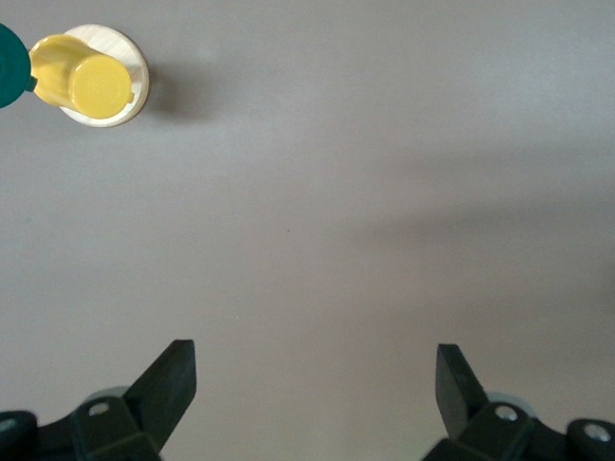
side-to-side offset of the green cap at (17, 80) from fingertips
=> Left by 23.2 cm.
How far forward must the end effector still travel before its fingertips come level with the green cap at (17, 80)?
=> 15.3 cm.
how about the green cap at (17, 80), up or down from the tool axis in the gripper cam?
=> Up.
